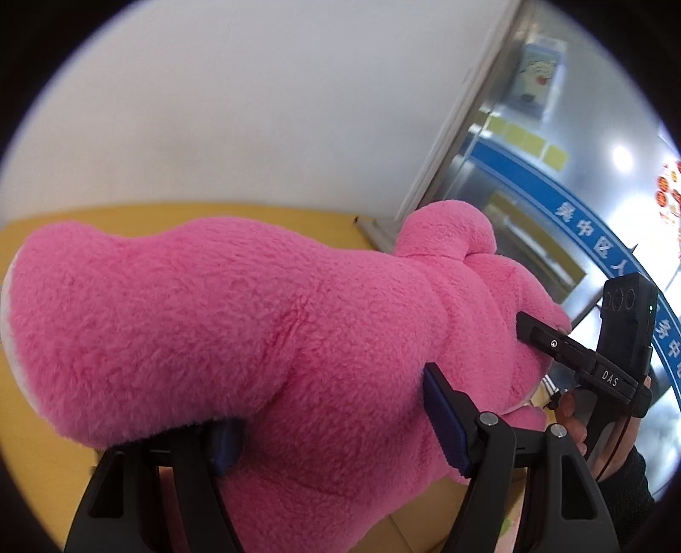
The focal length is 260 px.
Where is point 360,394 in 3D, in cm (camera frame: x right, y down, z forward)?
(0.7, 3.9, 9.4)

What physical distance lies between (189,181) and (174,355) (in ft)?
2.163

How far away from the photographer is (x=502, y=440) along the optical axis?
67 mm

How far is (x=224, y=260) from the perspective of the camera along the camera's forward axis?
0.254ft

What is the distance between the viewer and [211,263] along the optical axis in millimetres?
75

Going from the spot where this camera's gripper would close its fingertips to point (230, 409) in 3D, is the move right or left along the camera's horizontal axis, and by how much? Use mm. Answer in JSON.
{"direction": "left", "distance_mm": 38}

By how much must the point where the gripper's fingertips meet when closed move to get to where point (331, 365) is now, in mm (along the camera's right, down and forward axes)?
(-4, -9, -40)

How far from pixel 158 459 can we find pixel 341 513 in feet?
0.258

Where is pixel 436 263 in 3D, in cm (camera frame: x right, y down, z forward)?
(6.2, -2.0, 16.6)

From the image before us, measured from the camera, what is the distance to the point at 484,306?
16.3 cm

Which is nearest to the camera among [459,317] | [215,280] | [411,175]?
[215,280]

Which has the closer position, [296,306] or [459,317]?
[296,306]

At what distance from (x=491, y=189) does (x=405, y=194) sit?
0.332 m

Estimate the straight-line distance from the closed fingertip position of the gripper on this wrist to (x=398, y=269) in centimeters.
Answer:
5.7

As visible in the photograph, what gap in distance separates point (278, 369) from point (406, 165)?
90.5 cm

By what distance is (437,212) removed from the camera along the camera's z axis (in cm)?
19.2

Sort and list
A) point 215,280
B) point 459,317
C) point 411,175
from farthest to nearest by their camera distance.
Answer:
point 411,175 > point 459,317 > point 215,280

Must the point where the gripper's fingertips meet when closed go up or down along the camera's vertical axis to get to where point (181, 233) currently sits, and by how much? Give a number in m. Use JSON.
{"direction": "up", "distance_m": 0.056}

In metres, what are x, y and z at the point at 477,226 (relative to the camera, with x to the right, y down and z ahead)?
(0.117, -0.057, 0.199)

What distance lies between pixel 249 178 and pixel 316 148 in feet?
0.665

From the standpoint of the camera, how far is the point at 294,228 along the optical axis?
65.1 cm

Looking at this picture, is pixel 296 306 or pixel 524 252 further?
pixel 524 252

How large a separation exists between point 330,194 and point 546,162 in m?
0.689

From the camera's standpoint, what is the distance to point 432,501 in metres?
0.271

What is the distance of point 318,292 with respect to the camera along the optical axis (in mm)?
99

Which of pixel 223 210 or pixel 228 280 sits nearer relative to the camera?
pixel 228 280

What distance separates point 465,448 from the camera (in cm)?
7.1
